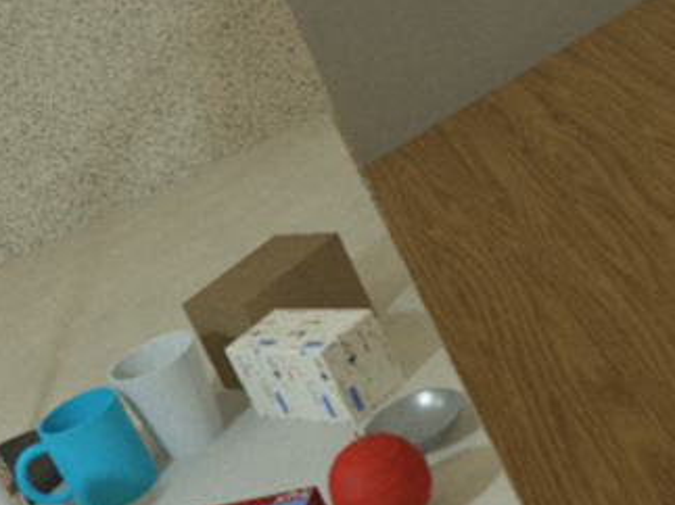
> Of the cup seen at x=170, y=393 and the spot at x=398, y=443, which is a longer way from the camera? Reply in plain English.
It's the cup seen at x=170, y=393.
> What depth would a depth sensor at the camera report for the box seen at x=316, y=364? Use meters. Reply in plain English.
Roughly 1.29m from the viewpoint.
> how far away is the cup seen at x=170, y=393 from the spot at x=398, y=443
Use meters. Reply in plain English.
Somewhere around 0.31m.
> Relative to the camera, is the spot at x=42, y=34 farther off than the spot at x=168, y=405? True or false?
true
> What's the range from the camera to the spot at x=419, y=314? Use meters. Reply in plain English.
Roughly 1.45m.
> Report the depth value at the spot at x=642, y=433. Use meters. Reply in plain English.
Maybe 2.63m.
